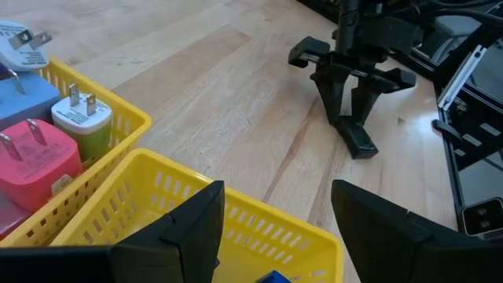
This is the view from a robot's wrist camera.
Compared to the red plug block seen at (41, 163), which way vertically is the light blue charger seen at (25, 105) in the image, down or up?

up

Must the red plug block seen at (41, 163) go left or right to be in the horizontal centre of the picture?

right

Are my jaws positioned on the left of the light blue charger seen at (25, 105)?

No

